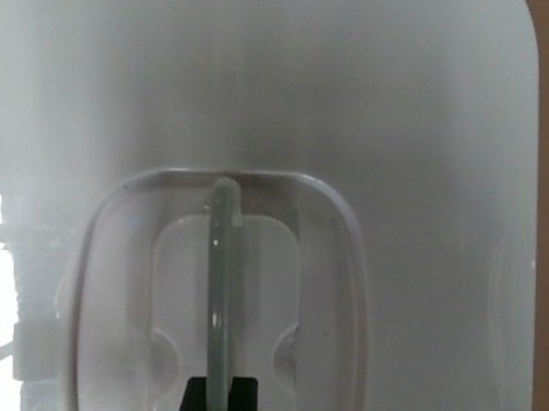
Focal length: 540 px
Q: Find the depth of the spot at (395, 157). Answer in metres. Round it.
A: I'd say 0.20 metres.
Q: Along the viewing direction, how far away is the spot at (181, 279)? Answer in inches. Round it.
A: The spot at (181, 279) sits about 7 inches away.
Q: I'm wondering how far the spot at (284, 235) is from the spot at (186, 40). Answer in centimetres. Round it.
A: They're about 8 centimetres apart.
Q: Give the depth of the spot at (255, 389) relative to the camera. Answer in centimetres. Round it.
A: Somewhere near 15 centimetres.
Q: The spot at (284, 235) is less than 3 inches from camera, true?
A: No
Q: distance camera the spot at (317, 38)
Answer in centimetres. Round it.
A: 19 centimetres, roughly.
